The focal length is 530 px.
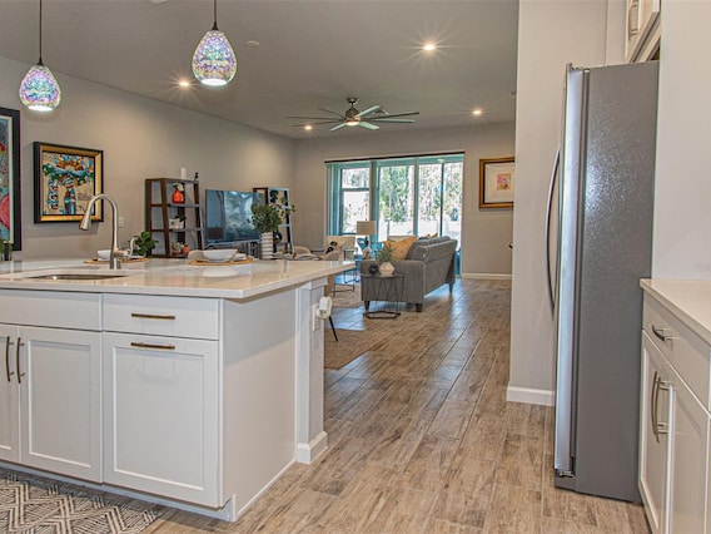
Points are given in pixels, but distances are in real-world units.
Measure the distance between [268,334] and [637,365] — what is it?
1479mm

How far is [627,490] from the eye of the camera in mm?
2168

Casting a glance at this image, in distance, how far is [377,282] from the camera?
6.62m

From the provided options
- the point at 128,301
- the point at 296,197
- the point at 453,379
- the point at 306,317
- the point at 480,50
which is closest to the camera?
the point at 128,301

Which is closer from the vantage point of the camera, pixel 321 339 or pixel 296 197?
pixel 321 339

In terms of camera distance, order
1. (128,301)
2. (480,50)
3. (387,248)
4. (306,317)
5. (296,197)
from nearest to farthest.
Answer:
1. (128,301)
2. (306,317)
3. (480,50)
4. (387,248)
5. (296,197)

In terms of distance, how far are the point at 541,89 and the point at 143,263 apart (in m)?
2.59

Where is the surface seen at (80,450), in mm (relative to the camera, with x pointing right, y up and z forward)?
(-1104, -737, 2104)

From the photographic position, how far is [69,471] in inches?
83.5

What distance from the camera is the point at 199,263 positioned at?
288 cm

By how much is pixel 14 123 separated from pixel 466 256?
7531 mm

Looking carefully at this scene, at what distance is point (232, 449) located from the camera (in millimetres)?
1950

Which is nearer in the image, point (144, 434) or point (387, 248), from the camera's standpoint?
point (144, 434)

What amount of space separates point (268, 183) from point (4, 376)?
844cm

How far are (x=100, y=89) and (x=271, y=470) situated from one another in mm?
5825

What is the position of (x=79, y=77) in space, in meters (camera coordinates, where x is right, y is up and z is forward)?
(-3.18, 2.18, 6.03)

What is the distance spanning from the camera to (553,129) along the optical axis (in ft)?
10.5

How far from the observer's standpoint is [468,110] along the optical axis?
8473 millimetres

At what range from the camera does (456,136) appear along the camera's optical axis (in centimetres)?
1009

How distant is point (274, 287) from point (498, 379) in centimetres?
240

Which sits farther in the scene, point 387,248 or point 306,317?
point 387,248

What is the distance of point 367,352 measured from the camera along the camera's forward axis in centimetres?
462

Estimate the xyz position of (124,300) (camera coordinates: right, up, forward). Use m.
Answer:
(-0.88, -0.13, 1.99)
